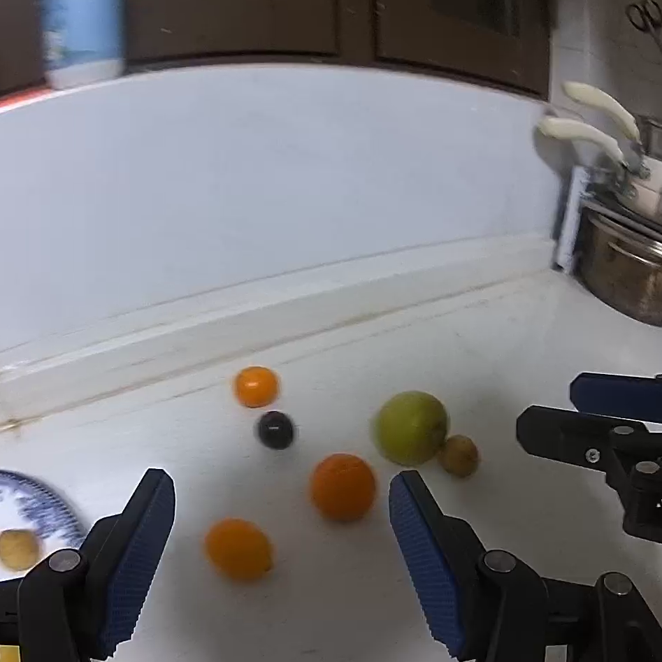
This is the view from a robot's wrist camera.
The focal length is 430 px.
Question: Give me the range from the camera to the green fruit at (412, 421). [m] Digits only.
Answer: 0.254

Question: Before I pick it up, is the small orange fruit at (342, 484) wider than 0.026 m? True or false?
Answer: True.

Question: Looking at this photo, what's the depth of the small orange fruit at (342, 484) (m)? Digits only.
Answer: 0.231

